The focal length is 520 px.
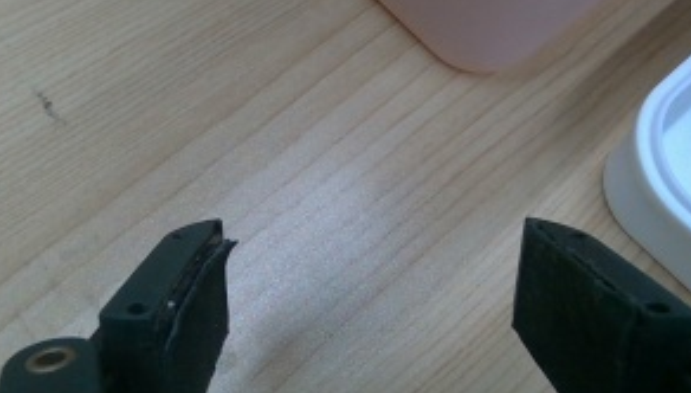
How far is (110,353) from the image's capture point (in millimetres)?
66

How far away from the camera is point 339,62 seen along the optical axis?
0.175 meters

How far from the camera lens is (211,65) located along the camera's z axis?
172 mm

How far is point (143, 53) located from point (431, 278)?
0.120m

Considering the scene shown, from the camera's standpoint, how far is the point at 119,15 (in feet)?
0.582

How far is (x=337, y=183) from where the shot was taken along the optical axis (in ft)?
0.523

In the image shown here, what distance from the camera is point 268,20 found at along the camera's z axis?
0.588ft

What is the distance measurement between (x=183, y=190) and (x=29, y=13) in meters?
0.089

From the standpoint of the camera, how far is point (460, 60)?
0.554ft

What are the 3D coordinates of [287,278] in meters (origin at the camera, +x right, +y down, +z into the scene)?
(-0.017, 0.024, 0.148)

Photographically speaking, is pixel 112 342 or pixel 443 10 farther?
pixel 443 10

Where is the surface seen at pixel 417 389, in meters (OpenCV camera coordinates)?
(0.020, 0.053, 0.139)

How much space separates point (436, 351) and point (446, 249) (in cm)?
3.0

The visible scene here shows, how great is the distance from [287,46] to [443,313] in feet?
0.331

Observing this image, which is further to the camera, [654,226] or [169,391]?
[654,226]

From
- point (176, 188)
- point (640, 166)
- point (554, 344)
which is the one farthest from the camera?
point (176, 188)

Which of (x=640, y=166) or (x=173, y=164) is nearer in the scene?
(x=640, y=166)

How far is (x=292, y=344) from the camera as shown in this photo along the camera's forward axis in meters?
0.142

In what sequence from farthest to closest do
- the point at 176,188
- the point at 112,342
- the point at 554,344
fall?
the point at 176,188, the point at 554,344, the point at 112,342

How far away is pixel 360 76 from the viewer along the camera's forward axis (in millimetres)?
173

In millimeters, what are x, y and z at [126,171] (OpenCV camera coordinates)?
(-68, -8, 157)
